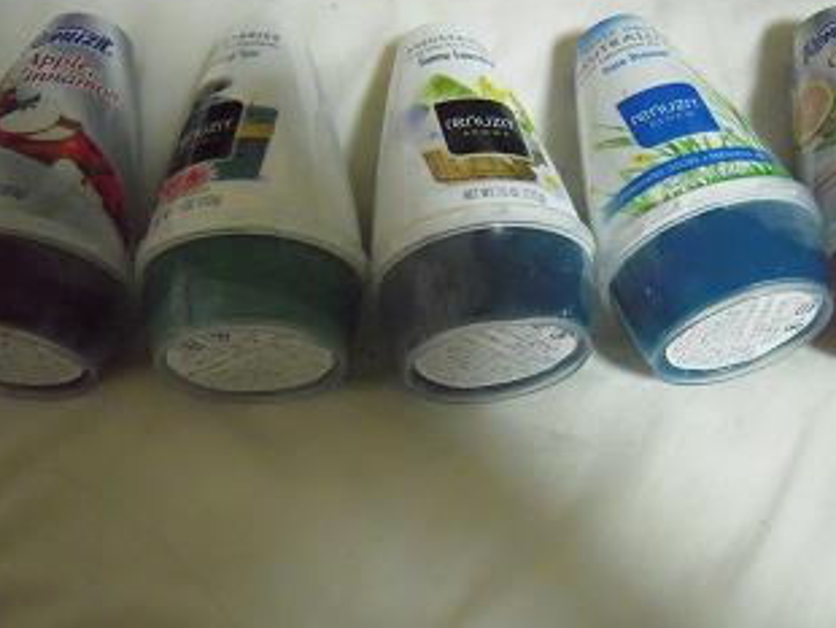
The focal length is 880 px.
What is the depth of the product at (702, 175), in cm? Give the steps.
Edge pixels: (637, 15), (695, 382)
Physical size ≈ 13.5 cm
Size in the image = sqrt((695 - 637)^2 + (382 - 15)^2) = 372 px
Depth = focal length * physical size / size in the image = 880 * 13.5 / 372 = 31.9 cm
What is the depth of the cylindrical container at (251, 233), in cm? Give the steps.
Edge pixels: (226, 37), (297, 391)
Physical size ≈ 12.9 cm
Size in the image = sqrt((297 - 226)^2 + (391 - 37)^2) = 361 px
Depth = focal length * physical size / size in the image = 880 * 12.9 / 361 = 31.4 cm
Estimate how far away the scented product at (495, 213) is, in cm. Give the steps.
Edge pixels: (464, 30), (464, 401)
Physical size ≈ 13.3 cm
Size in the image = 401 - 30 = 371 px
Depth = focal length * physical size / size in the image = 880 * 13.3 / 371 = 31.5 cm
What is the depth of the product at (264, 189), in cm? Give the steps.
Edge pixels: (231, 33), (297, 392)
Physical size ≈ 13.0 cm
Size in the image = sqrt((297 - 231)^2 + (392 - 33)^2) = 365 px
Depth = focal length * physical size / size in the image = 880 * 13.0 / 365 = 31.3 cm
